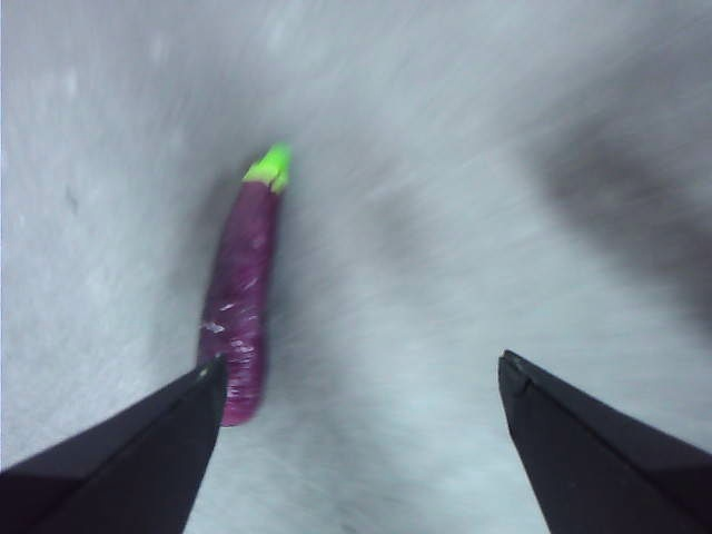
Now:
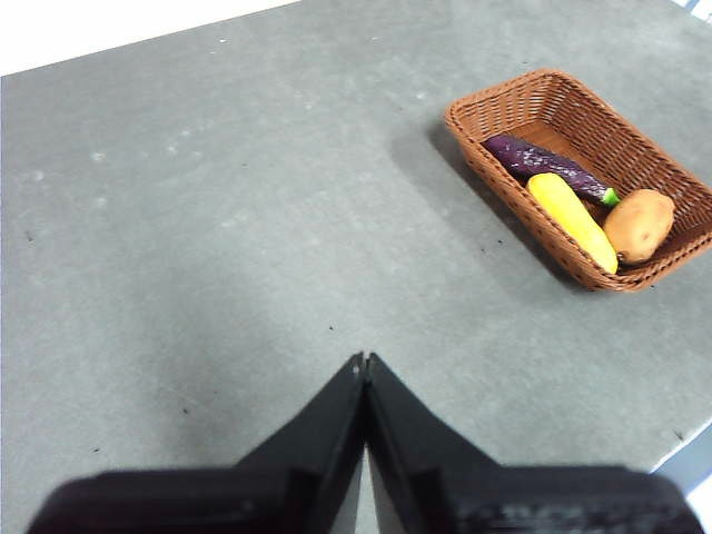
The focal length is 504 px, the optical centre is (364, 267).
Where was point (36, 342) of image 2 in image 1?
[116, 393]
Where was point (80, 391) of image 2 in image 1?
hidden
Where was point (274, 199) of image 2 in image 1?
[458, 144]
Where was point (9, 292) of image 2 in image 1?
[65, 302]
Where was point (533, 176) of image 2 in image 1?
out of view
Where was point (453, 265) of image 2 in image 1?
out of view
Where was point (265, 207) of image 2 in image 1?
[443, 159]
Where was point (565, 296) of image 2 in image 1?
out of view
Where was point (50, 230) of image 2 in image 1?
[111, 192]
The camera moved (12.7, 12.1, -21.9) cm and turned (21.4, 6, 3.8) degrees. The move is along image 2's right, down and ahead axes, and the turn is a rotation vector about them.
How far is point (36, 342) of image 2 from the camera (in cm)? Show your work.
Same point in image 1: (116, 393)
Lens distortion: small
With the camera's turn undone = (116, 393) rotated by (-21.4, -6, -3.8) degrees = (4, 669)
Disparity in y = 669 − 342 = 327 px
Pixels from centre = 669 − 267 = 402 px
Depth = (focal length × move down − pixels from centre × move ahead) / disparity = (504 × 12.1 − 402 × (-21.9)) / 327 = (6098.4 − (-8803.8)) / 327 = 14902.2 / 327 = 45.6 cm
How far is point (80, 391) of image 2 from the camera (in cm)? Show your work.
Same point in image 1: hidden, so can't triangulate
Estimated depth ≈ 43.5 cm
